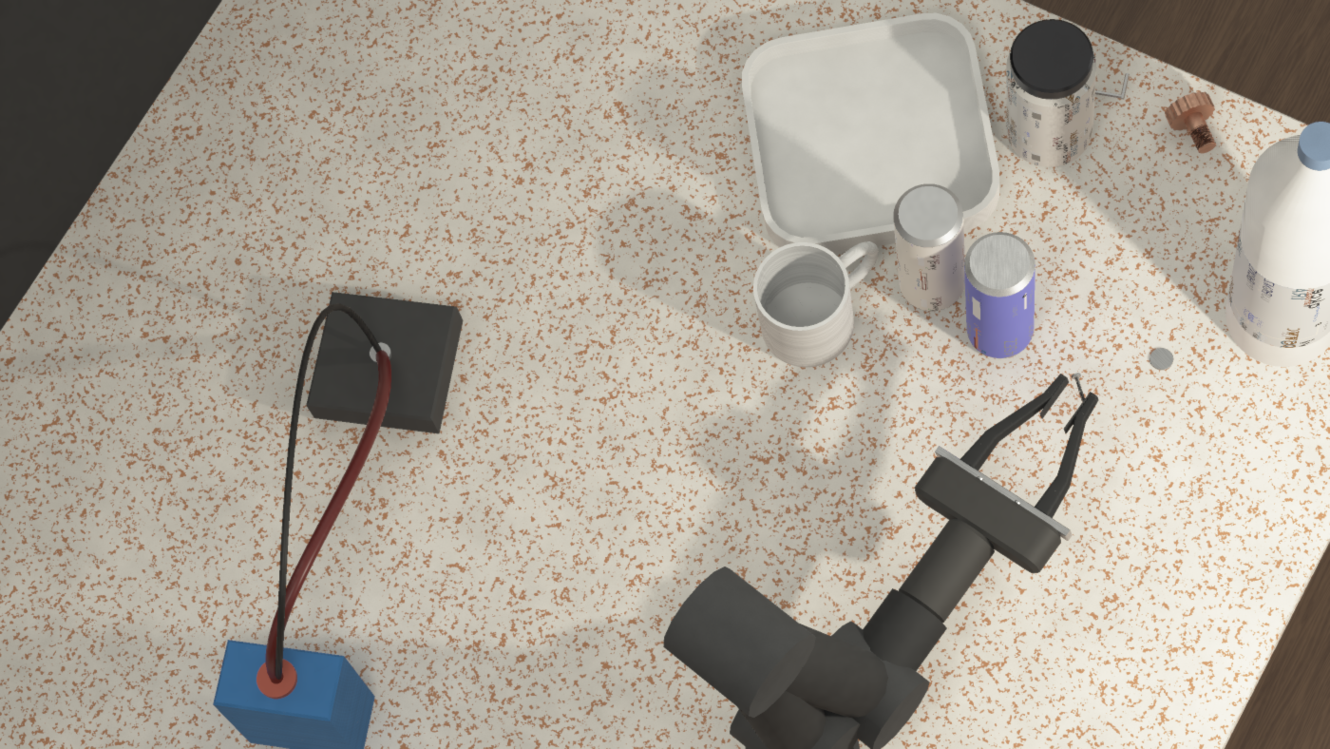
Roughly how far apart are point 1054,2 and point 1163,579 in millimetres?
1097

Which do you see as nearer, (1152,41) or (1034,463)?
(1034,463)

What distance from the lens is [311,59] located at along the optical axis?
2471 millimetres

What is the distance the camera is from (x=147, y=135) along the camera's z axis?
2.461m

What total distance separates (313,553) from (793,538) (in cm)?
39.2

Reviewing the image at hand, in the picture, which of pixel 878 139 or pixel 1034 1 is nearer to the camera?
pixel 878 139

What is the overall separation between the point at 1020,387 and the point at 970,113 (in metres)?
0.242

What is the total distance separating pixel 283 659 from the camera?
7.044 feet

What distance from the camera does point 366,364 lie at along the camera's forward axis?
7.628 feet

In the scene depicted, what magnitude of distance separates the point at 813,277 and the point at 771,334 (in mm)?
76

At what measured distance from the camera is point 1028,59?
7.373 ft

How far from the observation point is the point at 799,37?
239.9 cm

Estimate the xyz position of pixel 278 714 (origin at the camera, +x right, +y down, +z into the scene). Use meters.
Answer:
(-0.284, 0.250, 2.140)

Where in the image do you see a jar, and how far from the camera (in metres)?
(1050, 93), 2.238 metres

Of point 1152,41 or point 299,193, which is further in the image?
point 1152,41

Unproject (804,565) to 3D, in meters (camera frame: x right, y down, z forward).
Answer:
(0.108, 0.148, 2.258)

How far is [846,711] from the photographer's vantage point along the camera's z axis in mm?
2053

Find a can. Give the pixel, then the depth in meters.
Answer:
(930,246), 2.203 meters

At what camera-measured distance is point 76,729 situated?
227.5 cm
